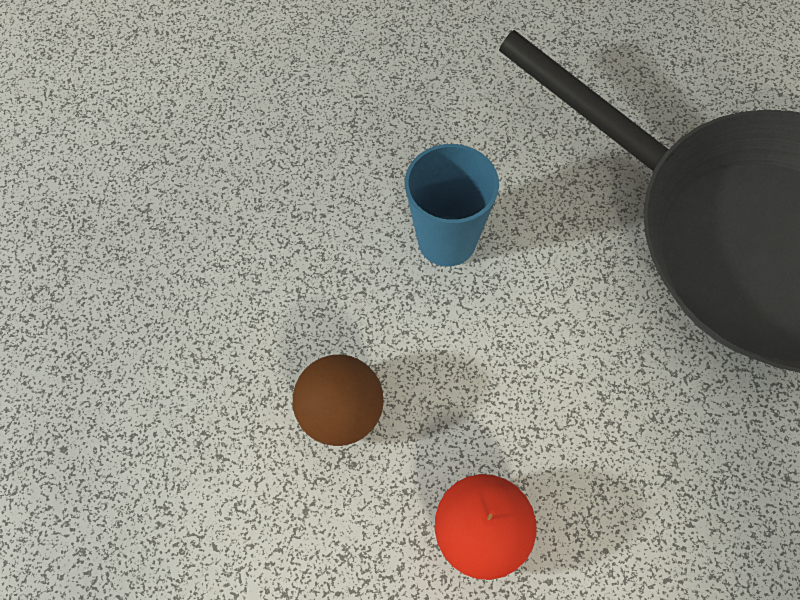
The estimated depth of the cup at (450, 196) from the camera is 63.5 cm.
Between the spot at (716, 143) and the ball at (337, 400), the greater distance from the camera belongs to the spot at (716, 143).
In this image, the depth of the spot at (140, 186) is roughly 68.1 cm.
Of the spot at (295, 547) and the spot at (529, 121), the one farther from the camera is the spot at (529, 121).
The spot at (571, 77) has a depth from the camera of 64.4 cm.
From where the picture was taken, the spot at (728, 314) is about 61.4 cm away.
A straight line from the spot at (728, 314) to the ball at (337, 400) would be 32.6 cm long.
